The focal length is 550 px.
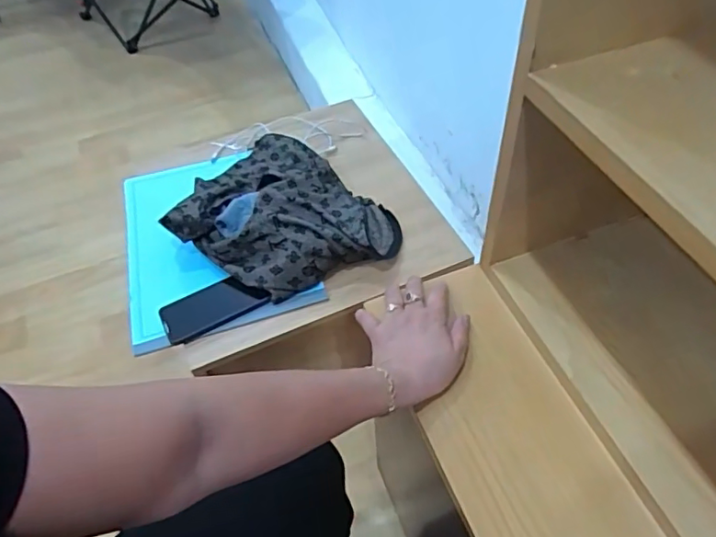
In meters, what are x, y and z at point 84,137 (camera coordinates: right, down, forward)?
(-0.851, -0.408, 1.770)

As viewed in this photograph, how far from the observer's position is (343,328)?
88.0cm

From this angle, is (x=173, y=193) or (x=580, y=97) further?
(x=173, y=193)

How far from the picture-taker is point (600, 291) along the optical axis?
598mm

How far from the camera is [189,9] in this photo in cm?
219.3

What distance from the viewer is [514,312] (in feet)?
1.873

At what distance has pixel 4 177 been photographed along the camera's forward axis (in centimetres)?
170.4

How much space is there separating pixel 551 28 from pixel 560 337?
0.297 metres

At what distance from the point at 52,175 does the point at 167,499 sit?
1.597 meters

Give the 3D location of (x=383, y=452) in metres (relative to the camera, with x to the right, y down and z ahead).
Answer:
(0.053, 0.373, 1.110)

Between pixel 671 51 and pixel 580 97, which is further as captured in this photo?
pixel 671 51

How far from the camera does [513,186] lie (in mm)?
542

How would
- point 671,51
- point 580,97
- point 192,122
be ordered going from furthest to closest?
point 192,122 > point 671,51 > point 580,97

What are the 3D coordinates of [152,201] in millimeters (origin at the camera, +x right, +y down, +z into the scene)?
(-392, -127, 1077)

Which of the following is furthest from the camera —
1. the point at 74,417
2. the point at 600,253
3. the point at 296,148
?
the point at 296,148

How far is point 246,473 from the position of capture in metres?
0.393

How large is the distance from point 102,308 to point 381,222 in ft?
2.748

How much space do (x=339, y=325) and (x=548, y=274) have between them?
365mm

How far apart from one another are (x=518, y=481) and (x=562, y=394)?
0.091 meters

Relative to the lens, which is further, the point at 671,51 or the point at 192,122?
the point at 192,122

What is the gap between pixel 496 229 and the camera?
23.00 inches

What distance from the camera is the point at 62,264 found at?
1473 millimetres

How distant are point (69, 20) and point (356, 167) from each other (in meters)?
1.848
